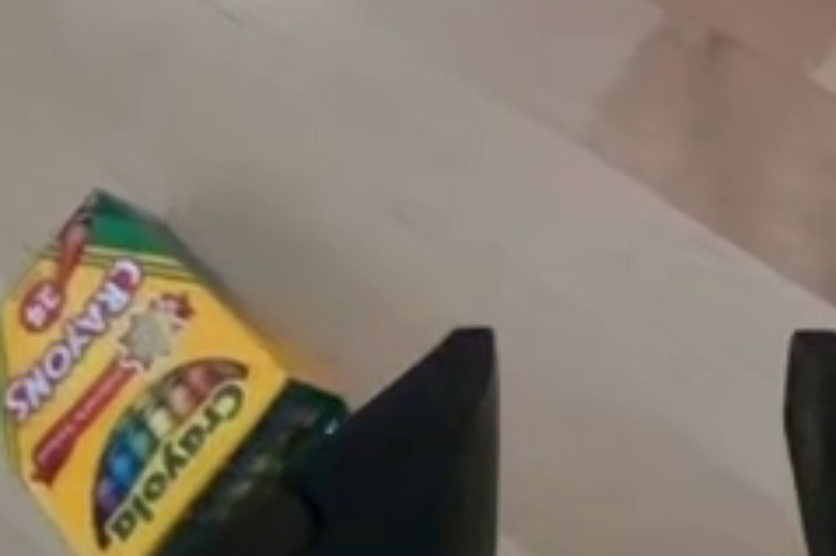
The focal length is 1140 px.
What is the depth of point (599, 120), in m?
0.319
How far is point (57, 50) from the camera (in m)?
0.406
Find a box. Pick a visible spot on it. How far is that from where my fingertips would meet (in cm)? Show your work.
Where the fingertips would meet: pixel (662, 384), depth ~ 10.9 cm
Box: pixel (148, 410), depth ~ 30.0 cm
Ahead = object depth - fingertip depth = 30.0 - 10.9 = 19.1 cm
Right of the fingertips ~ -11.7 cm
Down from the fingertips ~ 4.0 cm
Distance = sqrt(ahead**2 + right**2 + down**2) = sqrt(19.1**2 + (-11.7)**2 + 4.0**2) = 22.8 cm
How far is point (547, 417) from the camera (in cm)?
29.1
